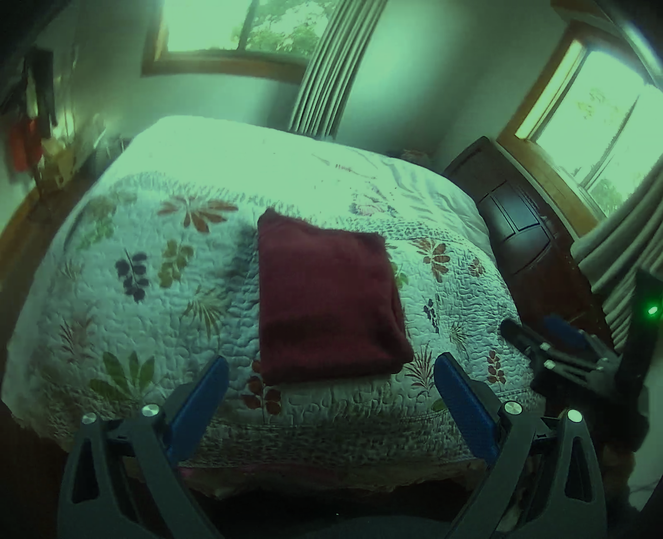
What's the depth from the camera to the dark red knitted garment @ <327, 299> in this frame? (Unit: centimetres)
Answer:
46.1cm
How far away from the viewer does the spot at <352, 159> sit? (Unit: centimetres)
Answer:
129.0cm
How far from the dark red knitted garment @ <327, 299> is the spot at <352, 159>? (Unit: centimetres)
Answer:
109.3cm
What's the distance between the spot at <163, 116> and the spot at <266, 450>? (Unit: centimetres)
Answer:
240.7cm
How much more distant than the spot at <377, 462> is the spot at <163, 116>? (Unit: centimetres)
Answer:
104.2cm
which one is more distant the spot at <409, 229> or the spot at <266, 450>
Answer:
The spot at <409, 229>
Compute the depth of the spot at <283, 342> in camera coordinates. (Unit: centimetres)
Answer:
40.1cm
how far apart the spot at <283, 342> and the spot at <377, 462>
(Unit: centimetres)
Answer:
32.8cm
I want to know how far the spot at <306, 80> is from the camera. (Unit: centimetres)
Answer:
144.4cm
